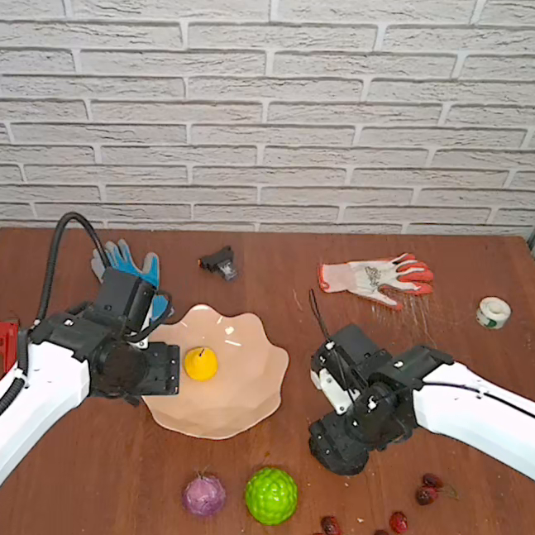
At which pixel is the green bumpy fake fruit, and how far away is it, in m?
(271, 494), 0.832 m
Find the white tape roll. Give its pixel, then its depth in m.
(492, 311), 1.110 m
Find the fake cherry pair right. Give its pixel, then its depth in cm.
(430, 484), 89.6 cm
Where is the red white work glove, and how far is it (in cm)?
(370, 279), 117.9 cm
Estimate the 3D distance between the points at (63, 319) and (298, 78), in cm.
63.6
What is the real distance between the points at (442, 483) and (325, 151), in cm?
62.1
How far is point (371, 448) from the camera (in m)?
0.782
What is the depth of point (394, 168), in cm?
116.4
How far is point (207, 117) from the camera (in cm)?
107.3
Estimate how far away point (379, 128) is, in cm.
109.9
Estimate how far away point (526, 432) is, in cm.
52.4
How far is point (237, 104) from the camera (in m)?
1.056
